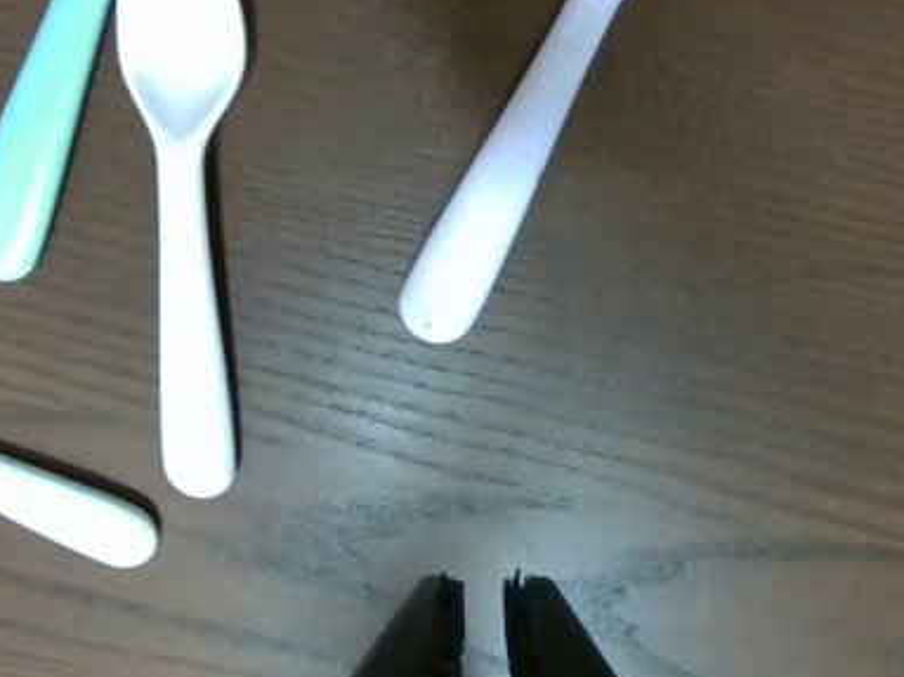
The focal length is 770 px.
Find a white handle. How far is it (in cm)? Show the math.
Position in the image: (194, 369)
Endpoints: (191, 144), (199, 495)
Span in pixels = sqrt((199 - 191)^2 + (495 - 144)^2) = 351 px
Physical span: about 10.4 cm
Depth = focal length * physical span / span in pixels = 770 * 10.4 / 351 = 22.8 cm
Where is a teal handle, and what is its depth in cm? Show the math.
Position in the image: (15, 189)
Endpoints: (14, 85), (82, 106)
Span in pixels = sqrt((82 - 14)^2 + (106 - 85)^2) = 71 px
Physical span: about 1.8 cm
Depth = focal length * physical span / span in pixels = 770 * 1.8 / 71 = 19.5 cm
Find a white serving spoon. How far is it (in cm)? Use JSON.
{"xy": [461, 258], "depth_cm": 20.9}
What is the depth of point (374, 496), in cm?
23.8
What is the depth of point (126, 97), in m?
0.204
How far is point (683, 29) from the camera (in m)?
0.194
